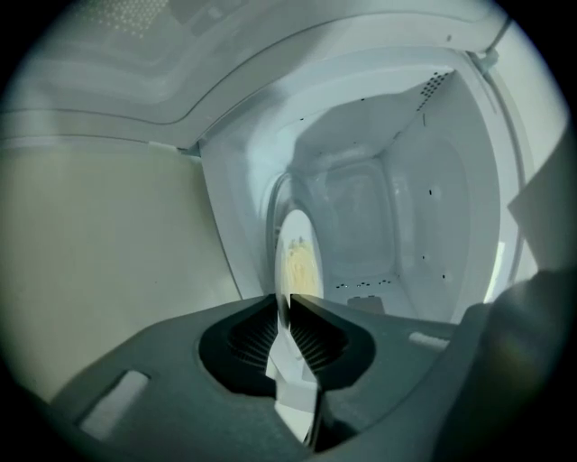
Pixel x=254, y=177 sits 11.6 cm from the camera.
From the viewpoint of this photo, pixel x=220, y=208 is 10.1 cm away.
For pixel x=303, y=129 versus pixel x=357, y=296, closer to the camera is pixel x=303, y=129.
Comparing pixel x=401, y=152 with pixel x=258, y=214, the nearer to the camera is pixel x=258, y=214.
